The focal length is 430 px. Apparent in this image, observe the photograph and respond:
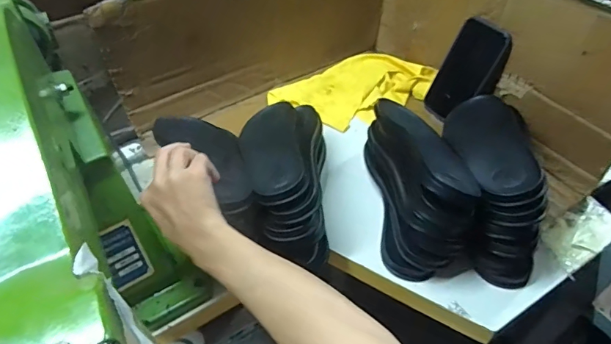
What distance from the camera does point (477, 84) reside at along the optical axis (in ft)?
2.335

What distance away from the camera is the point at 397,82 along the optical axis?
2.629ft

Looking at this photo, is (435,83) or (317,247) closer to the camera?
(317,247)

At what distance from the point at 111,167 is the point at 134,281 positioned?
0.452 ft

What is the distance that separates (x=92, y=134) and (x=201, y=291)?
0.228m

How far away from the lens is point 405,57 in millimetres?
871

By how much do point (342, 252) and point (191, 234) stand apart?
23.4 centimetres

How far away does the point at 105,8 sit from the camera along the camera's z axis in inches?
22.47

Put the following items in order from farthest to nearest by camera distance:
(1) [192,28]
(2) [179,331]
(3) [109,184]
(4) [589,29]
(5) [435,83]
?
1. (5) [435,83]
2. (1) [192,28]
3. (4) [589,29]
4. (2) [179,331]
5. (3) [109,184]

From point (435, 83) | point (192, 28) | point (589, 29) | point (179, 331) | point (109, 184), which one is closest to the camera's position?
point (109, 184)

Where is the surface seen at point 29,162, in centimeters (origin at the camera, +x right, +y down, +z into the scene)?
(-15.9, -0.6, 23.9)

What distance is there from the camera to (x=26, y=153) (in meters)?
0.239

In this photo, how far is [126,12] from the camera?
23.35 inches

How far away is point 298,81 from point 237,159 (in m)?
0.335

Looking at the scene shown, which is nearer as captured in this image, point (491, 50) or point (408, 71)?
point (491, 50)

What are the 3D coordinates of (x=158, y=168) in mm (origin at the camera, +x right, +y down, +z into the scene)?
(-159, -4, 456)

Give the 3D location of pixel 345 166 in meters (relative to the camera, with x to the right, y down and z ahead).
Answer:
(0.063, -0.009, 0.696)

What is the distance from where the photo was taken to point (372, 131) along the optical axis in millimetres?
652

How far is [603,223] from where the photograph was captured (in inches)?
24.60

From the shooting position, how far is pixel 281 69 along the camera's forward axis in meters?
0.817

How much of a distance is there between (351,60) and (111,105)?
458 mm

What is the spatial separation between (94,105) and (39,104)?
265 millimetres
